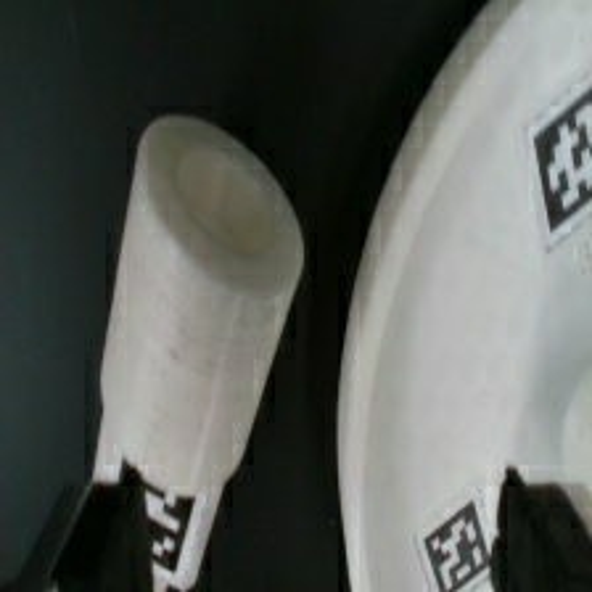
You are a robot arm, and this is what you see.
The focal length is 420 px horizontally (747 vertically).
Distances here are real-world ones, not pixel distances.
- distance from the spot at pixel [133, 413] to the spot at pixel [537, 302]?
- 12.7cm
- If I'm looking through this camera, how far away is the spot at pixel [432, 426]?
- 15.0cm
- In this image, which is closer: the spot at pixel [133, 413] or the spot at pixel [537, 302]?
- the spot at pixel [133, 413]
